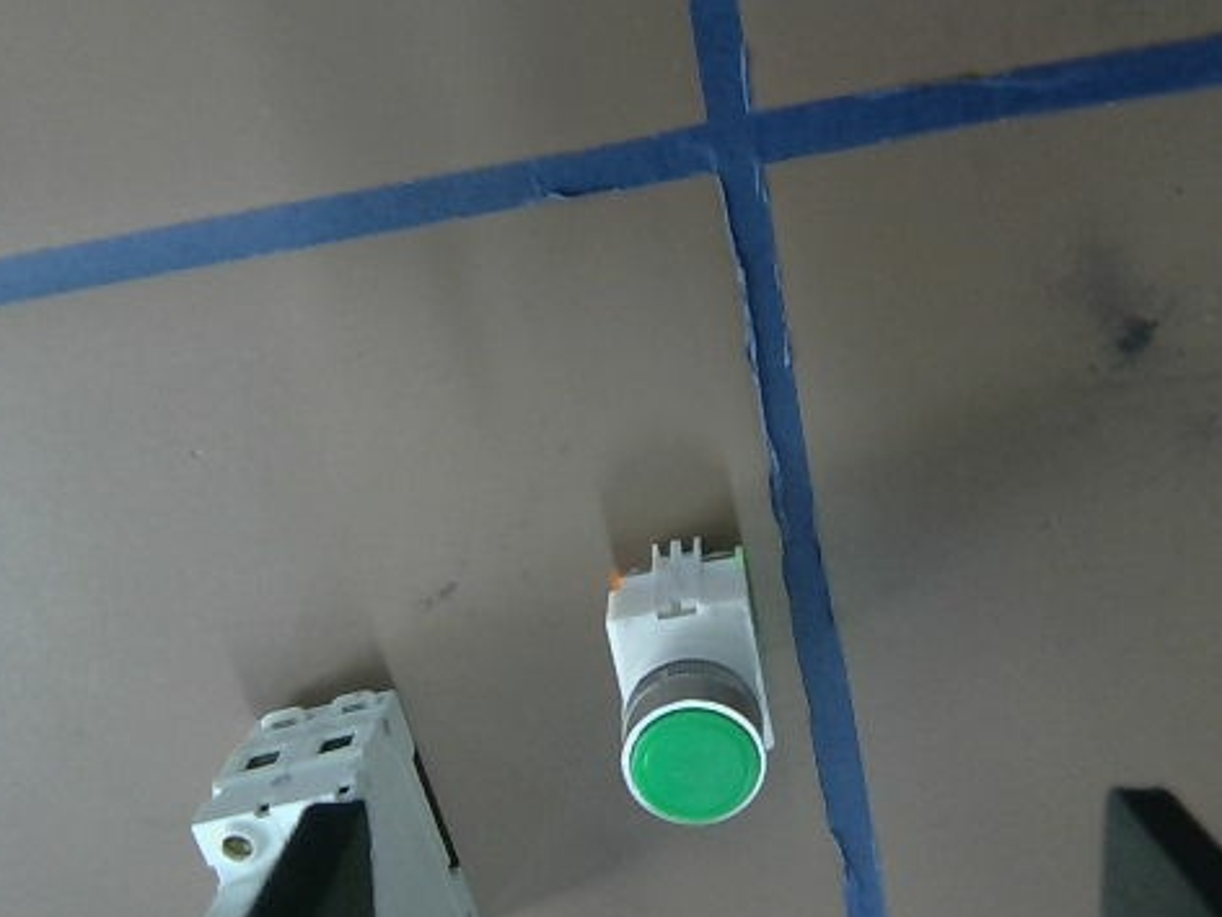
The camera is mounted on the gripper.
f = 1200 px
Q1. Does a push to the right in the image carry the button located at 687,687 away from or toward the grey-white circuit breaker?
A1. away from

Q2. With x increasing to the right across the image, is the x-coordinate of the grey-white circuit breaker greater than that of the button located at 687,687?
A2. no

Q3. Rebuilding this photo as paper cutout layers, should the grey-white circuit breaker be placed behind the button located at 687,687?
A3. no

